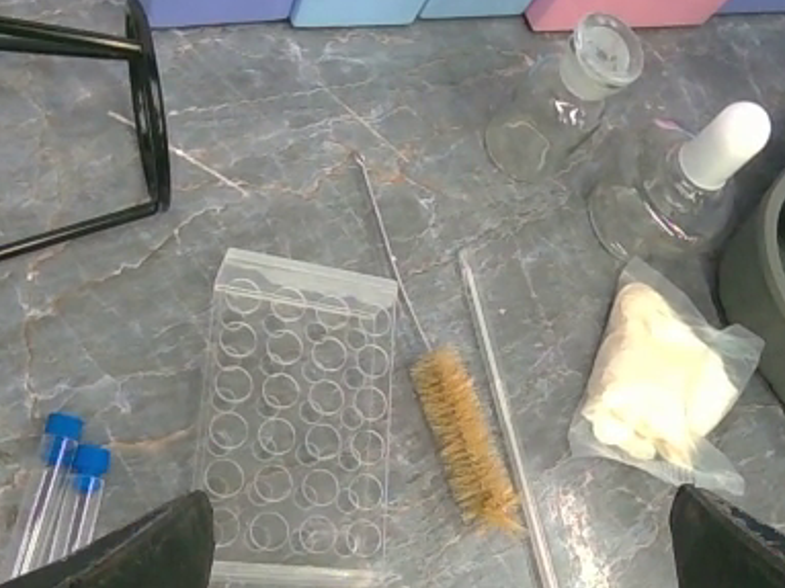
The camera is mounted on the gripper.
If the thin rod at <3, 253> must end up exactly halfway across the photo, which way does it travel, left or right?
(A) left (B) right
(B)
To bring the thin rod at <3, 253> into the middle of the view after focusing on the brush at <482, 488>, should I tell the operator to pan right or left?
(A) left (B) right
(A)
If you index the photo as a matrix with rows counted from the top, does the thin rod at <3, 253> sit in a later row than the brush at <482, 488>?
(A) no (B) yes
(A)
